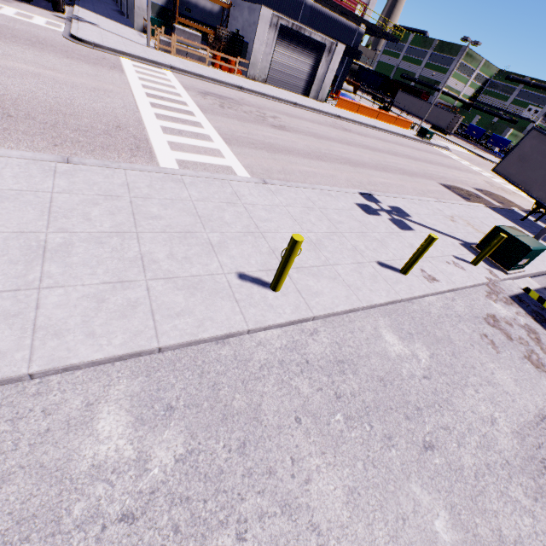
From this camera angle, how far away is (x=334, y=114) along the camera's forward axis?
25234 mm

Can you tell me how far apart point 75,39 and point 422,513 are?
24205mm

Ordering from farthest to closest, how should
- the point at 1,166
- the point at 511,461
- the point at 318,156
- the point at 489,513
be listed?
the point at 318,156, the point at 1,166, the point at 511,461, the point at 489,513

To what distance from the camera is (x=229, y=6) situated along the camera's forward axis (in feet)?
81.9

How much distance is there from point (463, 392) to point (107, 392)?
18.5 ft

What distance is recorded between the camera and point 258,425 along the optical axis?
11.1ft

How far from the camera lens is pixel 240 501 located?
110 inches

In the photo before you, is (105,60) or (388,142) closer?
(105,60)

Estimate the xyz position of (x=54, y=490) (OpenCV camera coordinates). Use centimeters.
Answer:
(-196, 194, 244)

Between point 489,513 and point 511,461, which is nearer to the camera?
point 489,513

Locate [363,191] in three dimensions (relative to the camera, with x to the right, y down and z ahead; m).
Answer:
(3.65, -3.27, 10.97)

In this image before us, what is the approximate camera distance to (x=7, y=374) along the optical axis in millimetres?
2838

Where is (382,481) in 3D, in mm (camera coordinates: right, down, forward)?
(1347, 2562, 3354)

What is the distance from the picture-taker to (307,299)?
5.18 m

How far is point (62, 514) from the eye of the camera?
2.36 meters

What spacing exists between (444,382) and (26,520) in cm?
574

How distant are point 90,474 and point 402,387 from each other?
432 cm

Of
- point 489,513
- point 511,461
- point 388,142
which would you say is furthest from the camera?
point 388,142

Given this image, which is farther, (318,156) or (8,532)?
(318,156)

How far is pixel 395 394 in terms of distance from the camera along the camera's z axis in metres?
4.37

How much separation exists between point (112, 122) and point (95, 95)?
257 cm

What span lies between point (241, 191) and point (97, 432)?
628 cm

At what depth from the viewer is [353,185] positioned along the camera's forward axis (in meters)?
12.1
